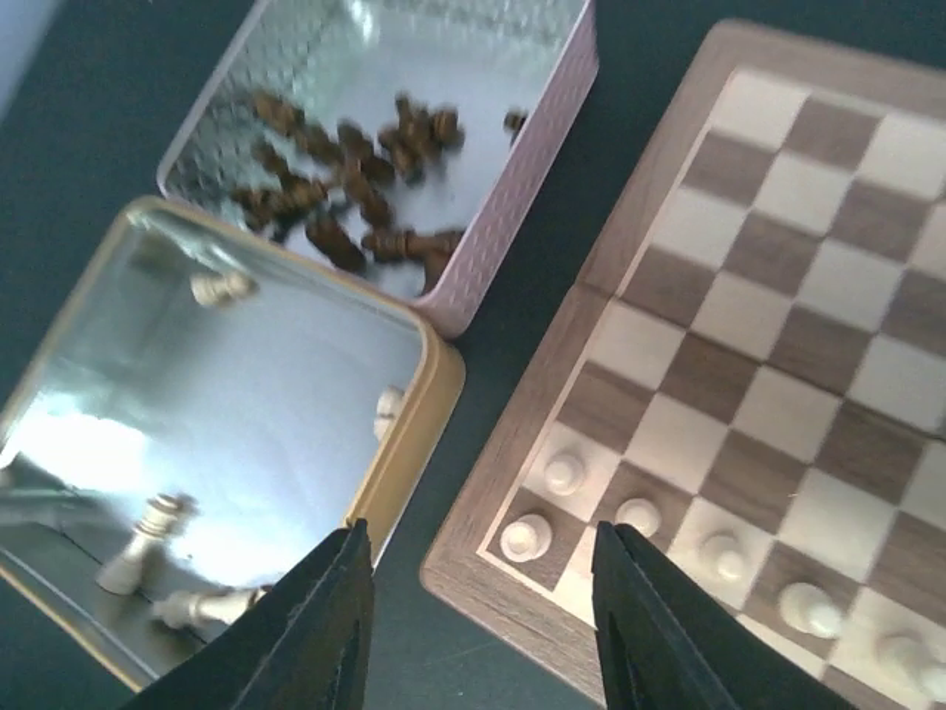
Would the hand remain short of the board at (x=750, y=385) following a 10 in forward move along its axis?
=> no
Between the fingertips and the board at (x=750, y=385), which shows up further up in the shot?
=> the board at (x=750, y=385)
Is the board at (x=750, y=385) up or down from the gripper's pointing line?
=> down
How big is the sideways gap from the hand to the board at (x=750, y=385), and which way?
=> right 0.105 m
